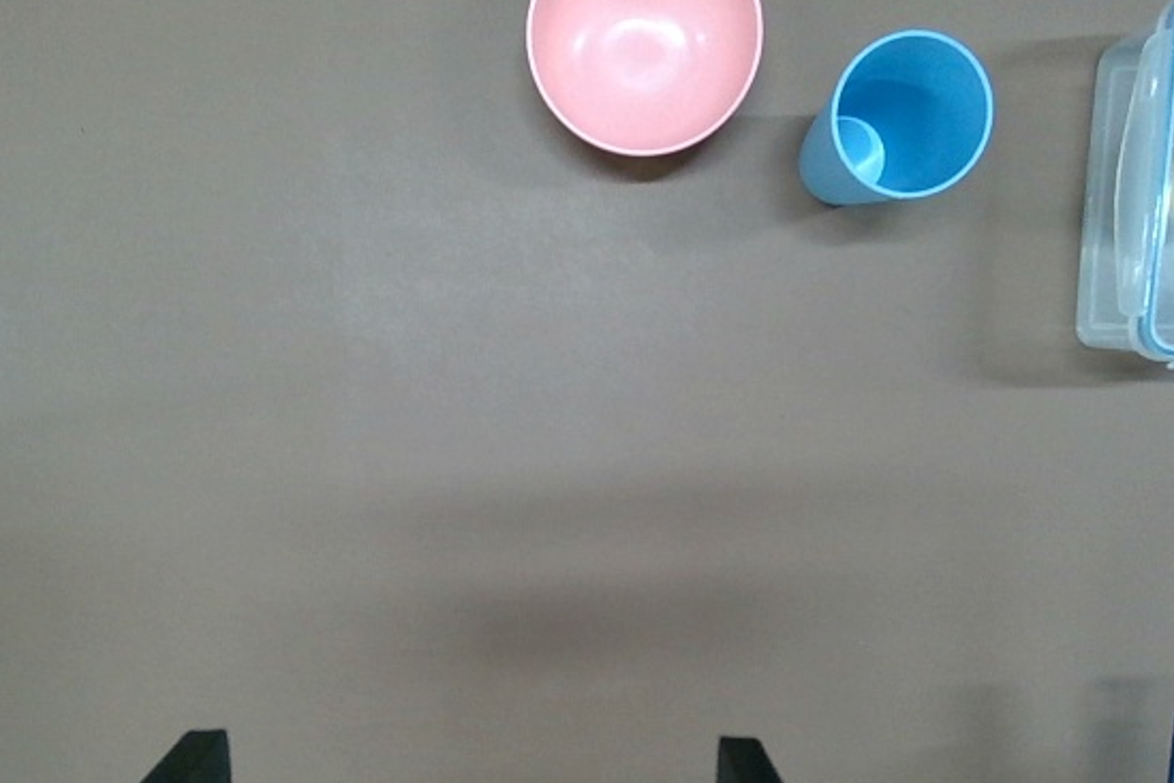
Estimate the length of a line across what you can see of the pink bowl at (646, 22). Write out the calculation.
Physical span ≈ 13.6 cm
Edges: (527, 45), (760, 45)
Apparent span = 760 - 527 = 233 px
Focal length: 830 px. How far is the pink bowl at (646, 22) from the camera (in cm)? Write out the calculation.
Distance from the camera = focal length × physical span / apparent span = 830 × 13.6 / 233 = 48.4 cm
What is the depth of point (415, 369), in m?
0.55
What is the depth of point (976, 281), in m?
0.54
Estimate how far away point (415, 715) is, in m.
0.58
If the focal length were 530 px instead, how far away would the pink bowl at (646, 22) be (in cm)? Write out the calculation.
Distance from the camera = focal length × physical span / apparent span = 530 × 13.6 / 233 = 30.9 cm
